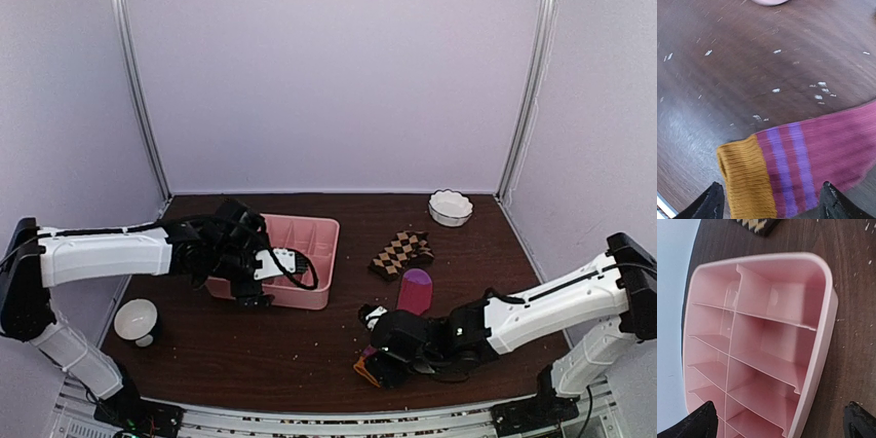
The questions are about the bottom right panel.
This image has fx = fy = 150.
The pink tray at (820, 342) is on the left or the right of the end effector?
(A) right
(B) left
A
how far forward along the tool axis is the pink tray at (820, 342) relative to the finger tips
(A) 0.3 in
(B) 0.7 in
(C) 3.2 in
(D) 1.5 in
D
